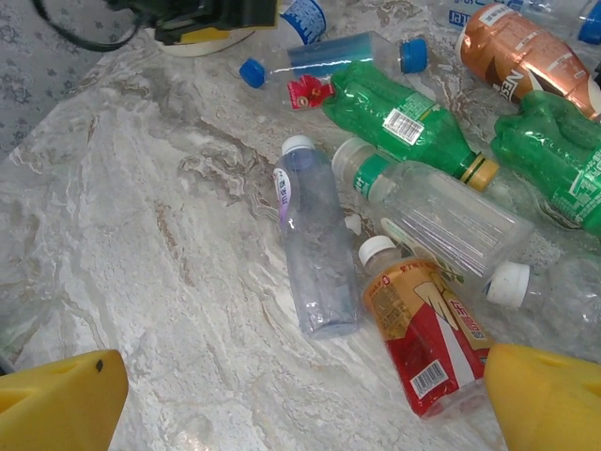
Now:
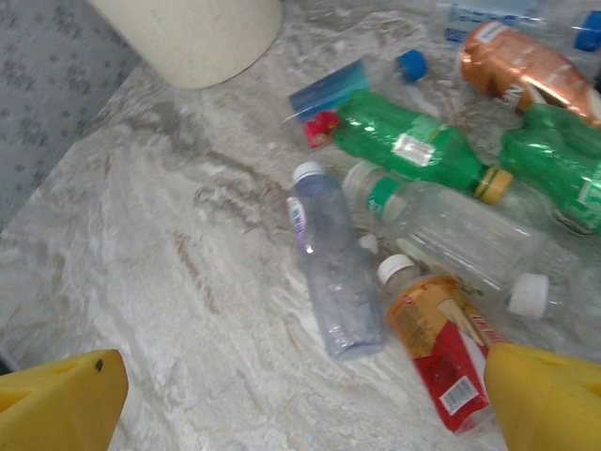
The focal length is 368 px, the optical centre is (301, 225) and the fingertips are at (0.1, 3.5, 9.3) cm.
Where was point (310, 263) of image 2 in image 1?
[291, 240]
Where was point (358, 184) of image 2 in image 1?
[346, 161]
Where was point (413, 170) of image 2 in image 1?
[401, 148]
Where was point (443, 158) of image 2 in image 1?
[432, 139]
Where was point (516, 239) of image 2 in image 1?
[502, 227]
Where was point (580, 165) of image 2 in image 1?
[573, 156]
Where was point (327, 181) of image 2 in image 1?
[315, 157]
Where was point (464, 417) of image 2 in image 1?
[432, 402]
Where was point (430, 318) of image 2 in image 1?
[407, 300]
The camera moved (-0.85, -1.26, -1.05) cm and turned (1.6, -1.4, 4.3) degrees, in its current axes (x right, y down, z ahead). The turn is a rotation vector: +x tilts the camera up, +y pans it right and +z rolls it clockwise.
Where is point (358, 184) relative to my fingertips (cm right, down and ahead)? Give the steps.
Match in image 1: (346, 161)
Lens distortion: small
Without the rotation = (346, 161) rotated by (-1.6, 1.4, -4.3) degrees = (350, 168)
Parallax in y = 168 − 184 = -16 px
Pixels from centre = 168 − 225 = -57 px
Depth = (focal length × move down − pixels from centre × move ahead) / parallax = (368 × (-1.26) − (-57) × (-1.05)) / (-16) = (-463.68 − 59.85) / (-16) = -523.53 / (-16) = 32.7 cm
Right of the camera = (x − centre x) × depth / focal length = (358 − 301) × 32.7 / 368 = 5.1 cm
Down from the camera = (y − centre y) × depth / focal length = (184 − 225) × 32.7 / 368 = -3.6 cm
From the fingertips = (right, down, depth) − fingertips = (5.1, -3.6, 32.7) − (0.1, 3.5, 9.3) = (5.0, -7.1, 23.4) cm
Between the fingers? no
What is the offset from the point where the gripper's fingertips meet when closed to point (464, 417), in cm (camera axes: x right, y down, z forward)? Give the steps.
Match in image 1: (432, 402)
Lens distortion: small, but the point shifts too little to triangulate reliably
Estimated depth ≈ 21.1 cm
Right of the camera = (x − centre x) × depth / focal length = (464 − 301) × 21.1 / 368 = 9.3 cm
Down from the camera = (y − centre y) × depth / focal length = (417 − 225) × 21.1 / 368 = 11.0 cm
From the fingertips = (right, down, depth) − fingertips = (9.3, 11.0, 21.1) − (0.1, 3.5, 9.3) = (9.2, 7.5, 11.8) cm
Between the fingers? no
